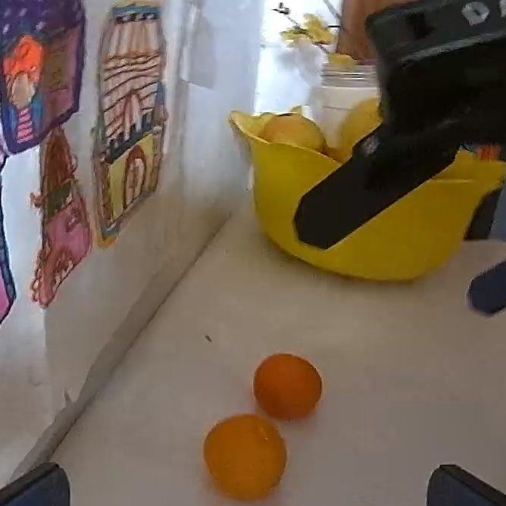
**Question:** To pick up the small orange at [245, 448], how wide is it across? Use a full sentence.
**Answer:** A grasp on the small orange at [245, 448] requires a jaw opening of about 31 mm.

**Question:** Pick the nearer of the small orange at [245, 448] and the yellow bowl at [417, 232]. Use a full sentence.
**Answer:** Of the small orange at [245, 448] and the yellow bowl at [417, 232], the one in front from the camera's view is the small orange.

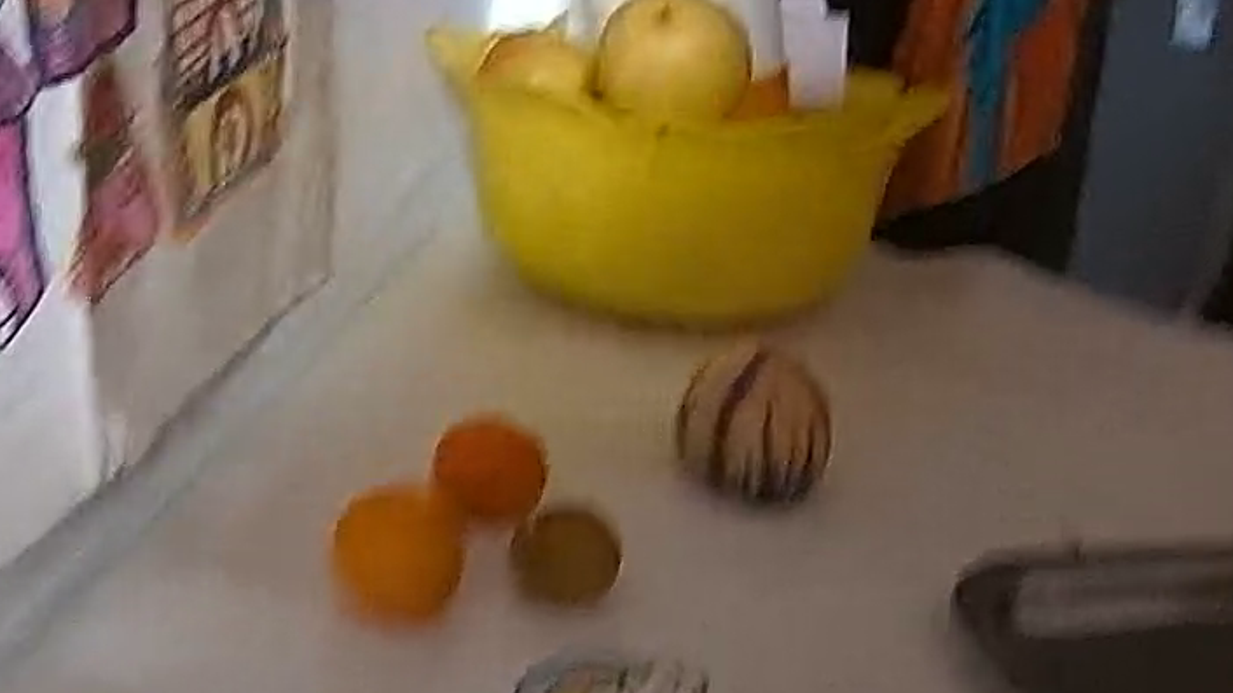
**Question:** Pick the nearer of the small orange at [402, 535] and the yellow bowl at [624, 212]. Use a full sentence.
**Answer:** Of the small orange at [402, 535] and the yellow bowl at [624, 212], the one in front from the camera's view is the small orange.

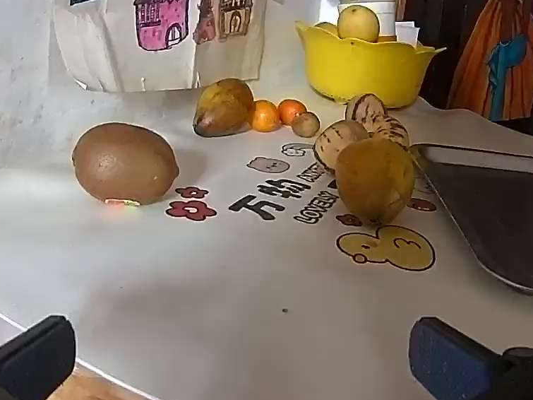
**Question:** Pick the nearer of the yellow bowl at [344, 68] and the kiwi at [121, 161]. Use a full sentence.
**Answer:** Of the yellow bowl at [344, 68] and the kiwi at [121, 161], the one in front from the camera's view is the kiwi.

